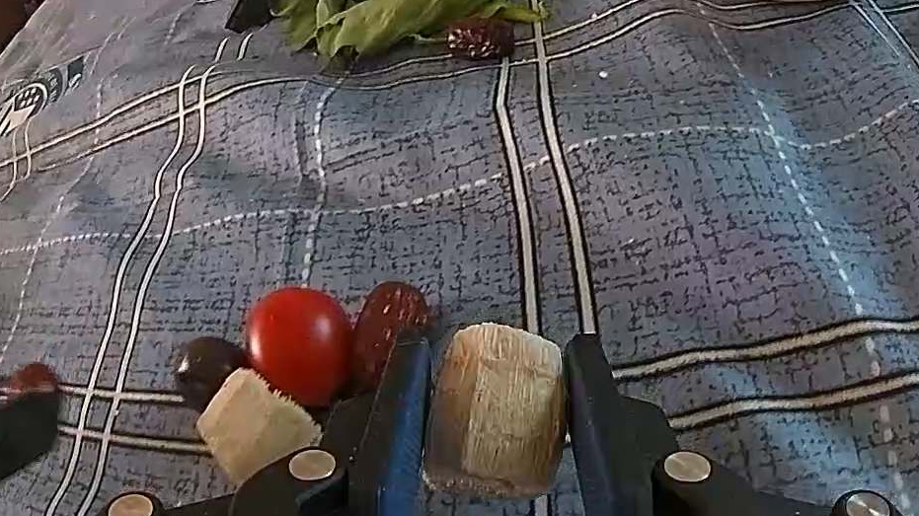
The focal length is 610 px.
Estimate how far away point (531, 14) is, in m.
0.252
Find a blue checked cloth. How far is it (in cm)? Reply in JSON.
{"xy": [842, 288], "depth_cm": 13.5}
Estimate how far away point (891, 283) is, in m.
0.134
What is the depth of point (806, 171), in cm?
16.4
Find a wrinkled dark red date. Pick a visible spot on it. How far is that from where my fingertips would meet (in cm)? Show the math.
Where the fingertips would meet: pixel (495, 360), depth ≈ 12.9 cm
Wrinkled dark red date: pixel (392, 311), depth ≈ 15.4 cm
Ahead = object depth - fingertip depth = 15.4 - 12.9 = 2.5 cm
Right of the fingertips ≈ -2.6 cm
Down from the fingertips ≈ -0.6 cm
Straight-line distance = √(ahead² + right² + down²) = √(2.5² + (-2.6)² + (-0.6)²) = 3.7 cm
